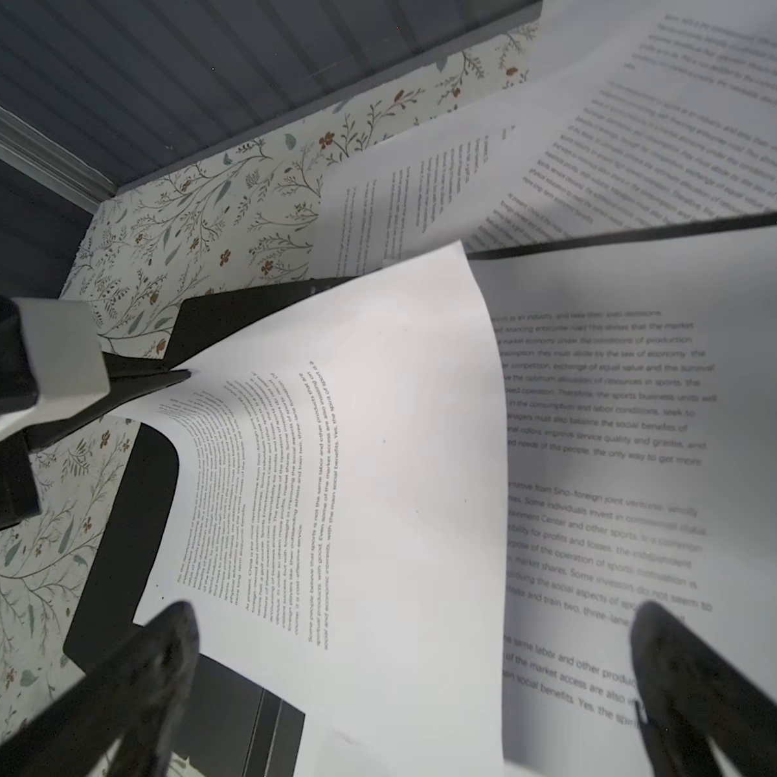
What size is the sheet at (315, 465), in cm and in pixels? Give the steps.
Real span ≈ 20.6 cm
Edge pixels: (301, 302), (339, 728)
Apparent span = √((339 - 301)² + (728 - 302)²) = 428 px
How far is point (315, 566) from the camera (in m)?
0.26
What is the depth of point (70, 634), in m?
0.37
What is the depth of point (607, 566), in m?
0.19
